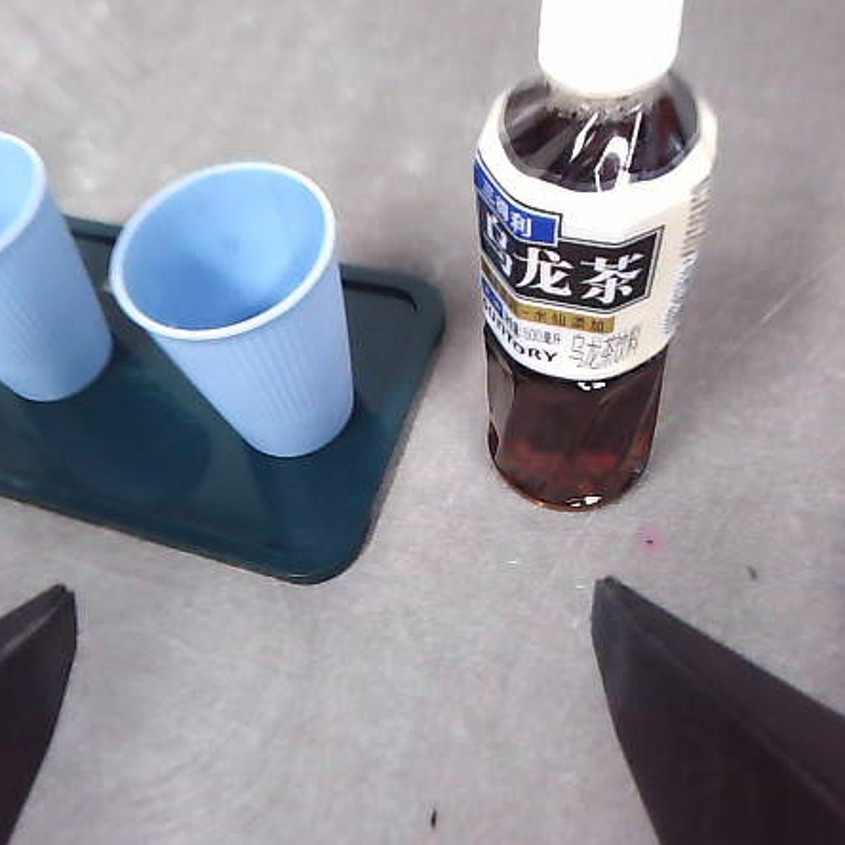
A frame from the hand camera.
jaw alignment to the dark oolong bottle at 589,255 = right by 2.5 inches, up by 1.1 inches
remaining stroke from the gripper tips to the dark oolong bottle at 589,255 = 4.5 inches
